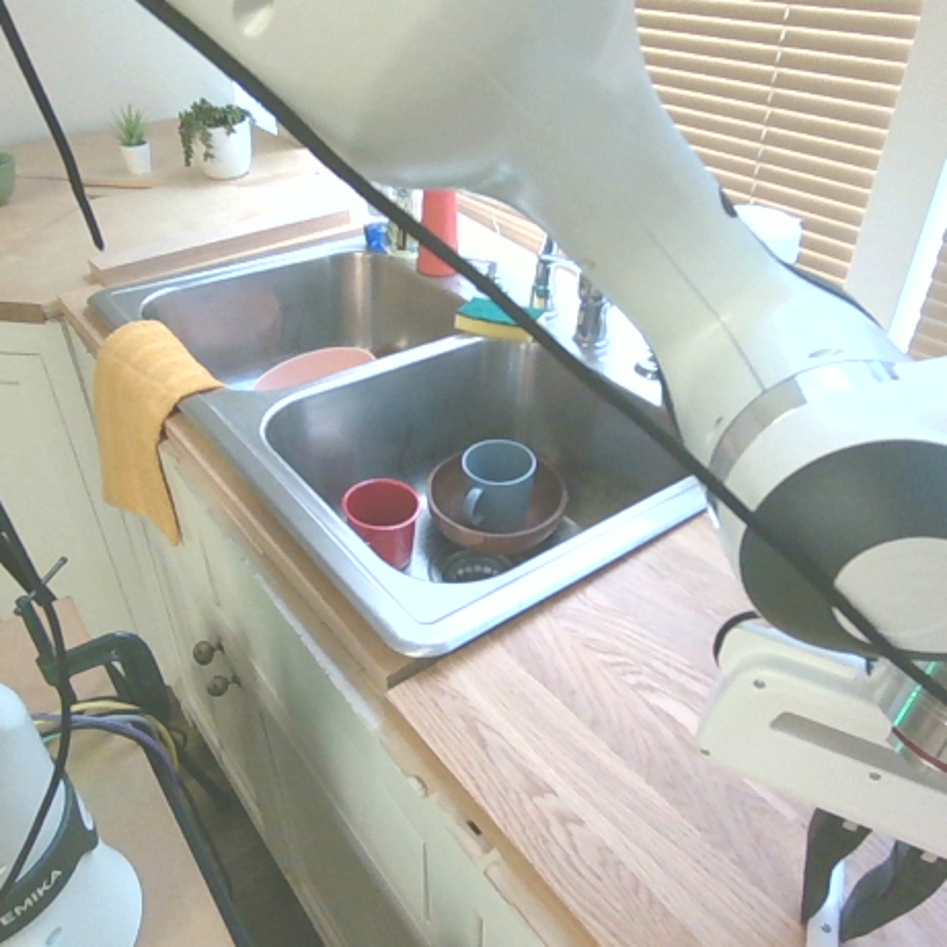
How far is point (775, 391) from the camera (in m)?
0.287
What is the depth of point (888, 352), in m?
0.294
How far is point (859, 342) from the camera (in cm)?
29.9
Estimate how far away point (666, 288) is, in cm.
33.2
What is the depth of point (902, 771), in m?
0.361
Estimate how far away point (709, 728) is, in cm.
39.3
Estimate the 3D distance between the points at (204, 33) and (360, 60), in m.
0.050
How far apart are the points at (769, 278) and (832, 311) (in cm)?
2.8
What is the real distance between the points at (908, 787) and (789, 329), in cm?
21.3
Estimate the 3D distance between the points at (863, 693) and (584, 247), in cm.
22.6
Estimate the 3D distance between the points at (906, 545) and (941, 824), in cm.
19.6
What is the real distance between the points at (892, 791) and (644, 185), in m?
0.287
